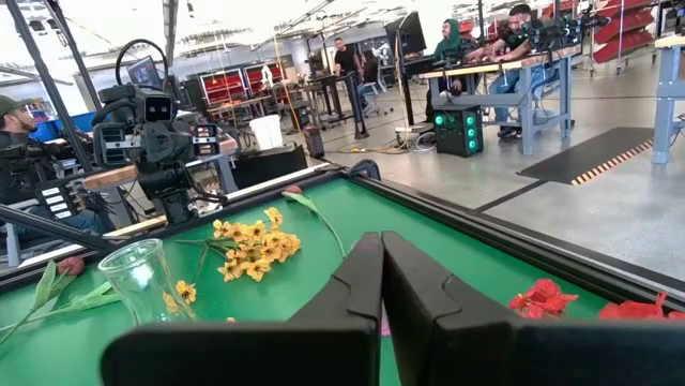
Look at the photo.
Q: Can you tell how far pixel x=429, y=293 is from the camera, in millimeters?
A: 67 millimeters
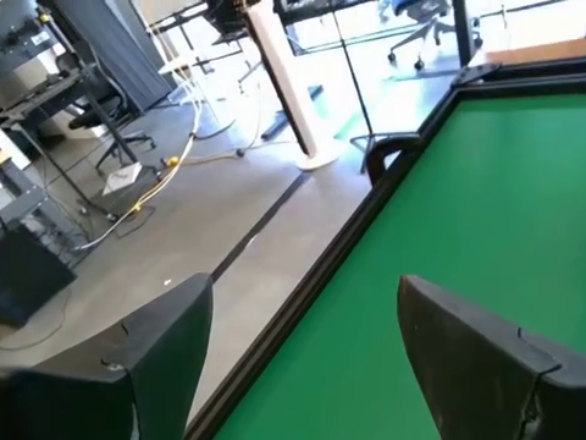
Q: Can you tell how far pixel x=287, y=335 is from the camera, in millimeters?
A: 423 millimeters
